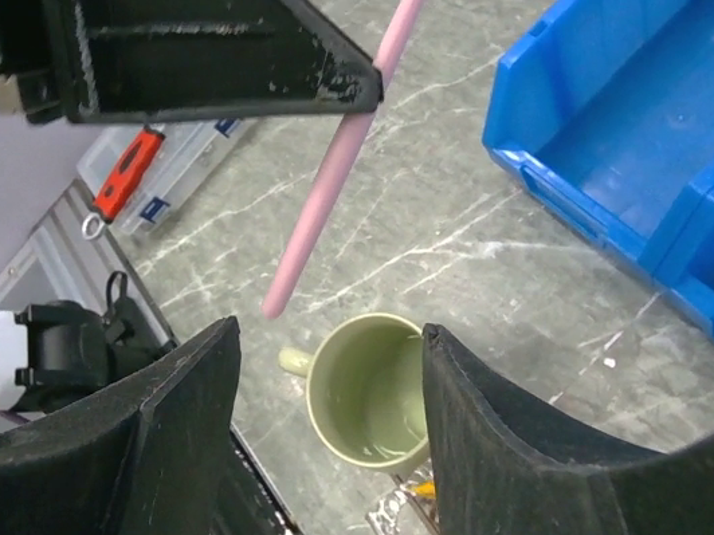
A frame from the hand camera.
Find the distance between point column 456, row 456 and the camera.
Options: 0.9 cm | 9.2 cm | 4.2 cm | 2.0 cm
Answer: 9.2 cm
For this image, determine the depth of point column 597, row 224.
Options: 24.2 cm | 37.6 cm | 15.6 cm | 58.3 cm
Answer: 37.6 cm
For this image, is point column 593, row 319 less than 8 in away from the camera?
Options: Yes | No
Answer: No
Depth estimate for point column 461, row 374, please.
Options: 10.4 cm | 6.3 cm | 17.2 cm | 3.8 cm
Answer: 10.4 cm
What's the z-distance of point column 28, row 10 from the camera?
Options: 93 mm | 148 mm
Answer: 148 mm
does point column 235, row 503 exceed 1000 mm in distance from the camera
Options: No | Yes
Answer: No
